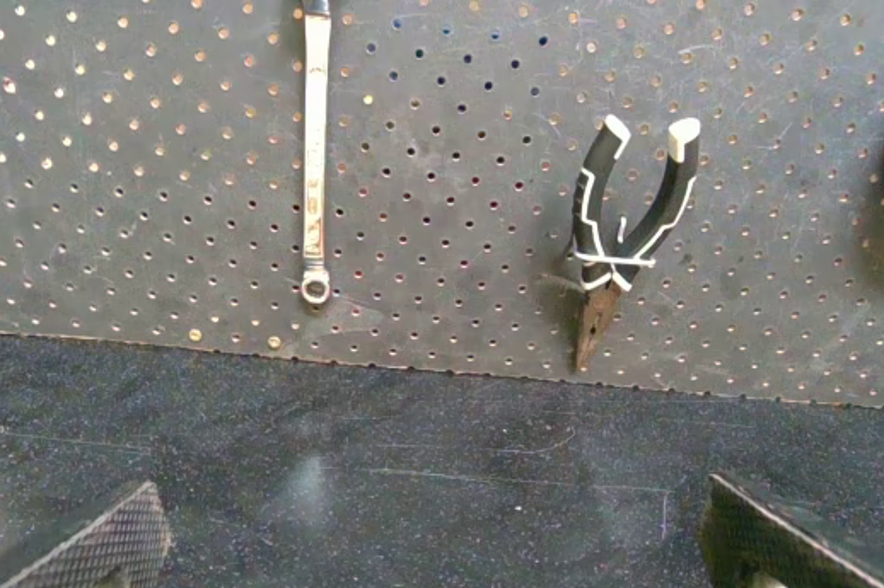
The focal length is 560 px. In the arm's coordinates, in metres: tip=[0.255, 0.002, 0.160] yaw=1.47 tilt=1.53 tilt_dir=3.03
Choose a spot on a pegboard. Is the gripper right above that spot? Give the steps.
Pegboard: at (94, 118)
Where the gripper would land: below the image
Offset right in the image ≈ -0.199 m
Offset up in the image ≈ 0.245 m
Image right, in the arm's axes = (cos(yaw), sin(yaw)) = (cos(1.47), sin(1.47)) = (0.101, 0.995)
Image up, in the arm's axes = (-sin(yaw), cos(yaw)) = (-0.995, 0.101)
Move = offset right · image right + offset up · image up = -0.199 · (0.101, 0.995) + 0.245 · (-0.995, 0.101) = (-0.264, -0.173) m
New position = tip + move = (0.255, 0.002) + (-0.264, -0.173) = (-0.009, -0.171) m
Length of the move = √((-0.264)² + (-0.173)²) = 0.316 m
Lined up (within 0.02 m)? 0.316 ≥ 0.02, so no
